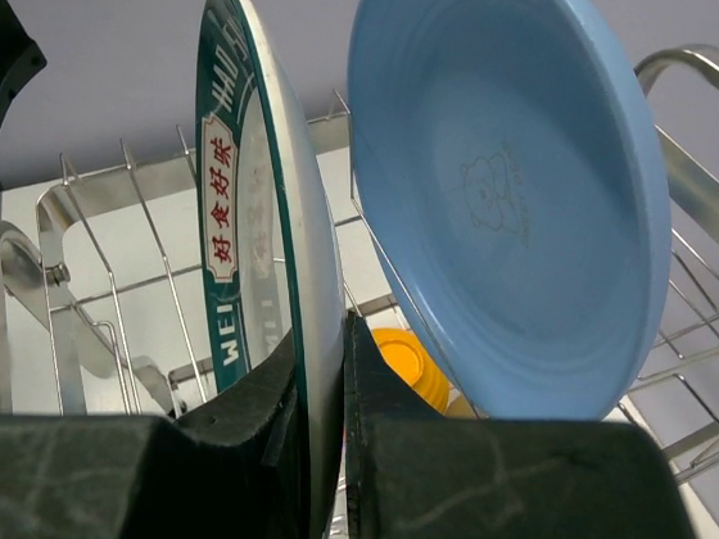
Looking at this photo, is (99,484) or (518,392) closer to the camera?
(99,484)

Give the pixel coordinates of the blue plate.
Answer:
(507,190)

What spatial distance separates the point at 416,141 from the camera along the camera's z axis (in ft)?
0.847

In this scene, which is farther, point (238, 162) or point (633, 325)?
point (238, 162)

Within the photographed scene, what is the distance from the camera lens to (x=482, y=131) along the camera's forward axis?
0.210 m

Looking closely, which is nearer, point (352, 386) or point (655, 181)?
point (352, 386)

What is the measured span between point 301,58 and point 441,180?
24.91 inches

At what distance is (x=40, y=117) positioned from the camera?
2.340 feet

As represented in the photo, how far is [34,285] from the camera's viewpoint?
240 mm

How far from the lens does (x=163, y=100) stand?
0.766 metres

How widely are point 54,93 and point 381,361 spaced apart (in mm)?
779

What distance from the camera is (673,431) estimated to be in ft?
1.863

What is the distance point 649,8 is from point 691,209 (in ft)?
0.780

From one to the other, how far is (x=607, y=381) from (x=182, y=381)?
458 millimetres

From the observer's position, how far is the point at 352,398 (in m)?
0.087

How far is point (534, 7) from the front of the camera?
14.2 cm

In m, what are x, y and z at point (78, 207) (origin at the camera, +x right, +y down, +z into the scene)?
(-0.156, -0.035, 0.274)

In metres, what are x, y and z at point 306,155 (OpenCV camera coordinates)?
(-0.012, -0.026, 0.115)
